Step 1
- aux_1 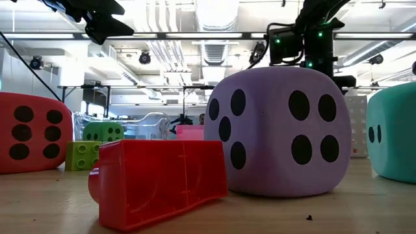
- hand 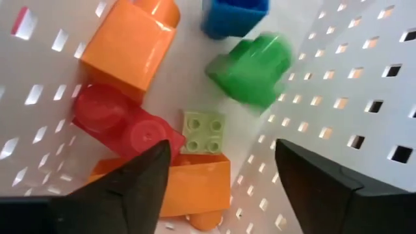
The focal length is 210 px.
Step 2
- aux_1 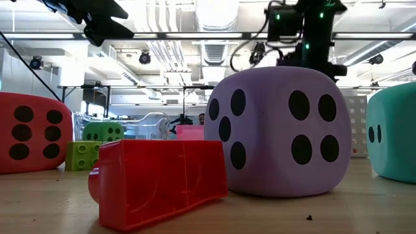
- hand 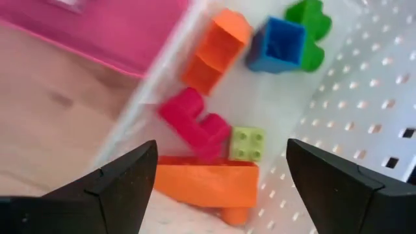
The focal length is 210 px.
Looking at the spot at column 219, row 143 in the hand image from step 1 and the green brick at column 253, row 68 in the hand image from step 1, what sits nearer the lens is the green brick at column 253, row 68 in the hand image from step 1.
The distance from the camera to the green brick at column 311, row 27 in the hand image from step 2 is 7.4 in.
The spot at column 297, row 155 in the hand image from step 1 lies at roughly 3.3 in from the camera.
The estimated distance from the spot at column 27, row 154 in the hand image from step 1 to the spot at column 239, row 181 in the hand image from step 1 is 5.9 in.
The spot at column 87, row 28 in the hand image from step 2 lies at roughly 7.7 in from the camera.
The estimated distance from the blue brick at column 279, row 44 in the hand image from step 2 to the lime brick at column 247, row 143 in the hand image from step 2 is 3.8 in.
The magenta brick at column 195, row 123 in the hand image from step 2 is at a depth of 7.3 in.
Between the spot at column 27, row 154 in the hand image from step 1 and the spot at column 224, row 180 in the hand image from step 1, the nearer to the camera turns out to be the spot at column 27, row 154 in the hand image from step 1.
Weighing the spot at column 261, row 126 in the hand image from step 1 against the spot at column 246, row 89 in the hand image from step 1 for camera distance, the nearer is the spot at column 246, row 89 in the hand image from step 1.
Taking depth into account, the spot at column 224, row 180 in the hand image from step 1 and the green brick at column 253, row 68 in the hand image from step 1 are 3.3 in apart.
